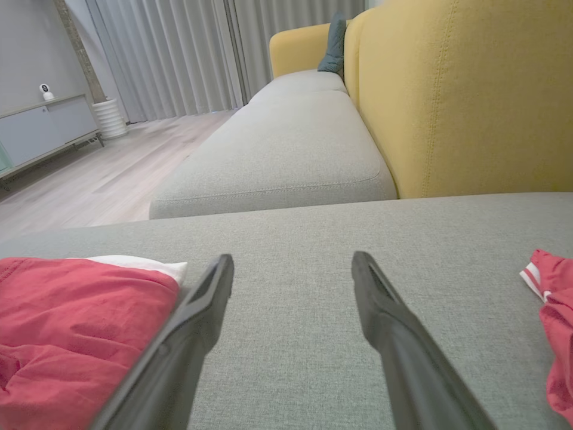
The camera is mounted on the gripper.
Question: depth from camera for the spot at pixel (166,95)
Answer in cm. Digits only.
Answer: 378.5

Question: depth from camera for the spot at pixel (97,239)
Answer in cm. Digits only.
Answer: 45.3

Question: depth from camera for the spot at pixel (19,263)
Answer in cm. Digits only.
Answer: 26.0

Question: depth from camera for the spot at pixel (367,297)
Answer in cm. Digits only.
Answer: 8.4

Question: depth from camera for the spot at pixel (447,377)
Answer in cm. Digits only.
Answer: 5.8

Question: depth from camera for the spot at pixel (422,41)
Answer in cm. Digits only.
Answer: 47.4

